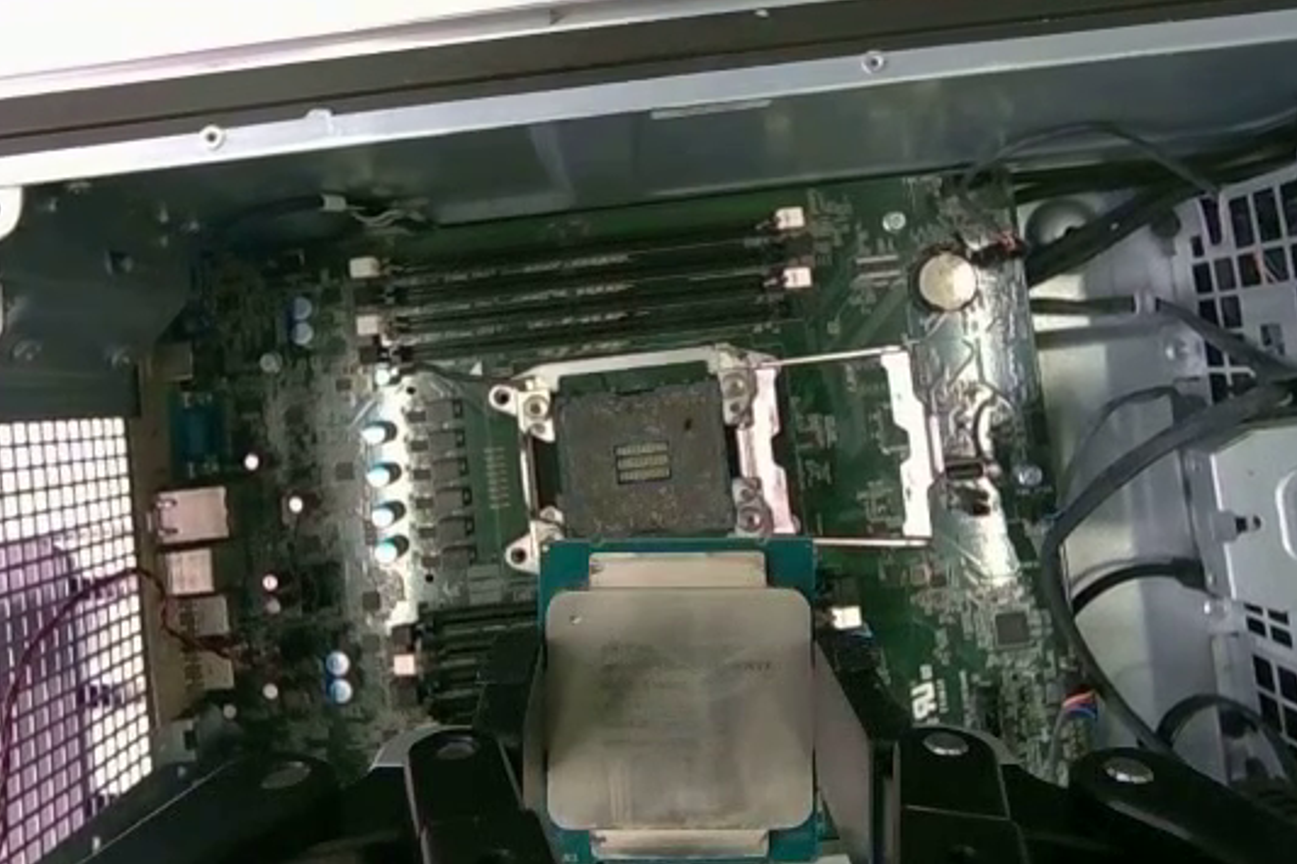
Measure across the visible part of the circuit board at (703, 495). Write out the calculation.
Physical size ~ 28.4 cm
Edge pixels: (232, 535), (1047, 467)
Size in pixels = sqrt((1047 - 232)**2 + (535 - 467)**2) = 818 px
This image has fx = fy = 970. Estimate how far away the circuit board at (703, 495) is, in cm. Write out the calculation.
Depth = focal length * physical size / size in pixels = 970 * 28.4 / 818 = 33.7 cm
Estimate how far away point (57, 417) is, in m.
0.272
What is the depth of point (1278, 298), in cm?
30.2
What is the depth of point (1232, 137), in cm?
33.9
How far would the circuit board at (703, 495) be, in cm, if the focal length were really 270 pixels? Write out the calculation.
Depth = focal length * physical size / size in pixels = 270 * 28.4 / 818 = 9.4 cm
